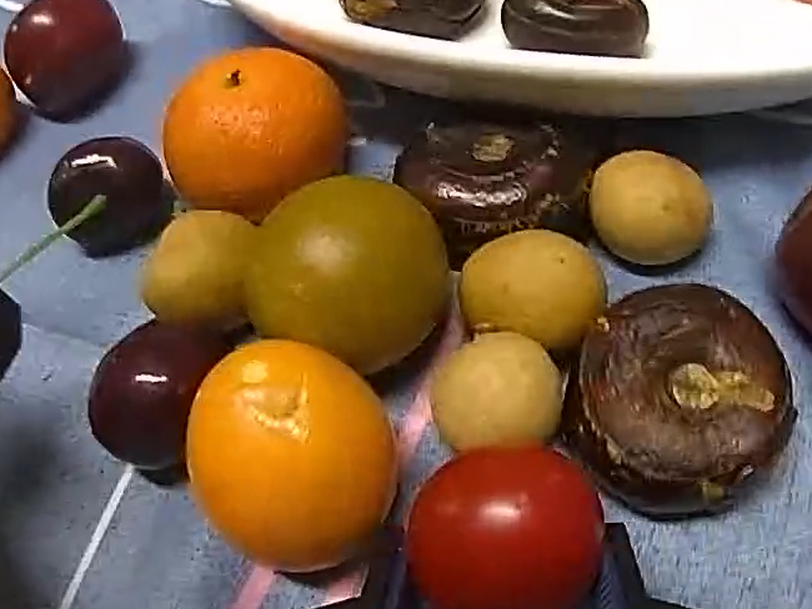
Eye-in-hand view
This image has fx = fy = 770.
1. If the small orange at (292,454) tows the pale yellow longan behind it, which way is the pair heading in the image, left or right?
left
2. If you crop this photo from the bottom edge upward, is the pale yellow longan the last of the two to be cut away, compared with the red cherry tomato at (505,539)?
yes
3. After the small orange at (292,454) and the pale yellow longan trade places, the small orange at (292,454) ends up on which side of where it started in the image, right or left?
right
